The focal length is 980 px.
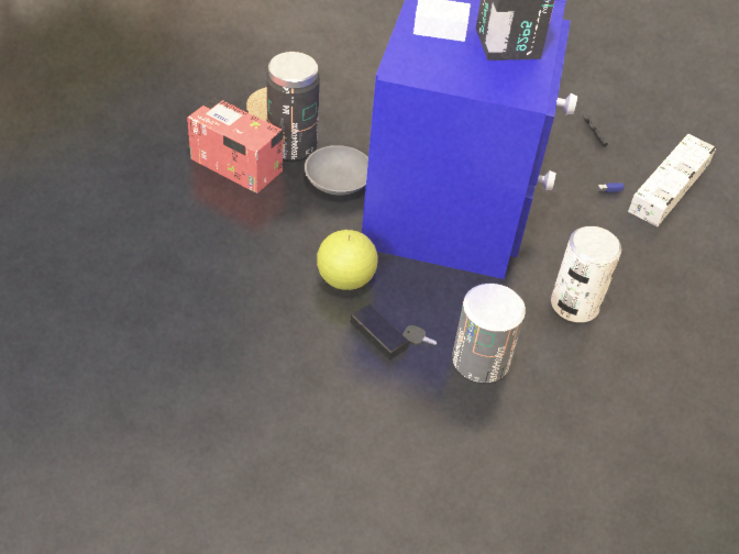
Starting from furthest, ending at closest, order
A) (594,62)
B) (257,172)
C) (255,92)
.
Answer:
(594,62) > (255,92) > (257,172)

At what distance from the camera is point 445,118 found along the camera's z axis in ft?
3.82

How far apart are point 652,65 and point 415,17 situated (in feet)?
2.10

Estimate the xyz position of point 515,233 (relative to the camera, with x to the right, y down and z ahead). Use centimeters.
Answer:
(19.0, -5.7, 127.3)

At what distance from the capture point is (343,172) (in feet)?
4.78

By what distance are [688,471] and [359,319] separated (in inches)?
17.31

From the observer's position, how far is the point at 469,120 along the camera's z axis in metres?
1.16

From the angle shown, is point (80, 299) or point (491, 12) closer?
point (491, 12)

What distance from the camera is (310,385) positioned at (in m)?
1.20

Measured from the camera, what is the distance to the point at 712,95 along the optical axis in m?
1.66

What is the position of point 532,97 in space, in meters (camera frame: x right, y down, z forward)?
(0.192, -0.211, 1.148)

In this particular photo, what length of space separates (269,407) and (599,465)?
1.299 feet

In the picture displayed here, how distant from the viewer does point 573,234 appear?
1233 millimetres

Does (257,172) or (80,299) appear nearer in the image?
(80,299)

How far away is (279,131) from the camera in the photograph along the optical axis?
4.567 feet

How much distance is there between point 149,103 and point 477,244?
23.09 inches

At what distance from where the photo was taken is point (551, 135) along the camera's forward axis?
1555 millimetres
